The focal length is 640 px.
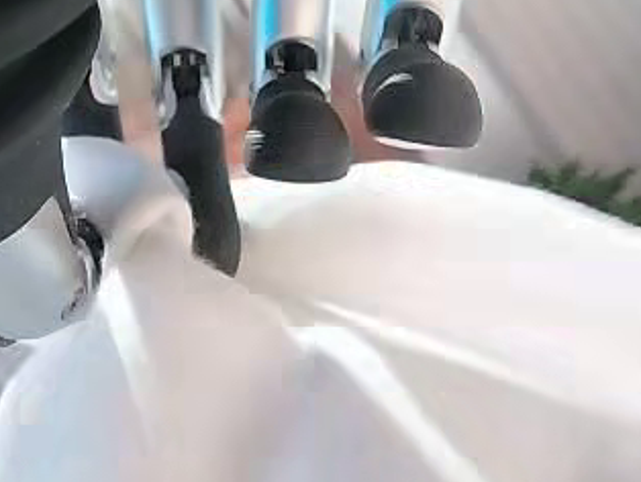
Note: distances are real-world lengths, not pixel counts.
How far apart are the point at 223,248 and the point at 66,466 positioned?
0.057 metres

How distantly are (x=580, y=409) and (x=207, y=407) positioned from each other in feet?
0.267

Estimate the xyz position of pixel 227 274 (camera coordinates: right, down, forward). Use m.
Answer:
(-0.022, 0.008, 0.151)

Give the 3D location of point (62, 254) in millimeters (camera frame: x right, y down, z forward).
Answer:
(-42, 2, 100)

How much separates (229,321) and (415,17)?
0.080 meters

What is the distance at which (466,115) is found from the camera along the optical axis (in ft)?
0.493

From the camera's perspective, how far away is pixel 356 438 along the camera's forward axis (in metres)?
0.122

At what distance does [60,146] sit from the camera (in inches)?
3.33

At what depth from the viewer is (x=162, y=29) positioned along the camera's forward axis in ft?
0.477

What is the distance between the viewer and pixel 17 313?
0.344 feet

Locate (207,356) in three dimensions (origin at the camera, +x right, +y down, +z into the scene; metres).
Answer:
(-0.022, 0.022, 0.123)

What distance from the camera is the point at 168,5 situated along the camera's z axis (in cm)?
13.8

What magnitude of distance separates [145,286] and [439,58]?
0.085 meters

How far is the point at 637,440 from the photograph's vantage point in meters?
0.146

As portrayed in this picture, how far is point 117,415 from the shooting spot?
11.6cm

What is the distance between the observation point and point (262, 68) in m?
0.168
